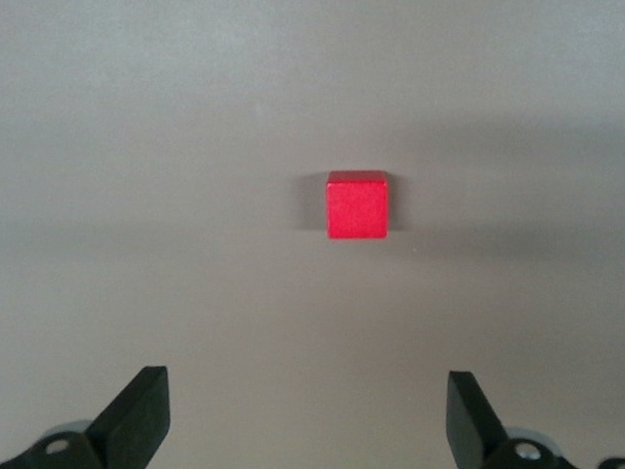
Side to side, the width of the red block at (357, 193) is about 5 centimeters.
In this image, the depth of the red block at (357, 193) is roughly 39 centimeters.
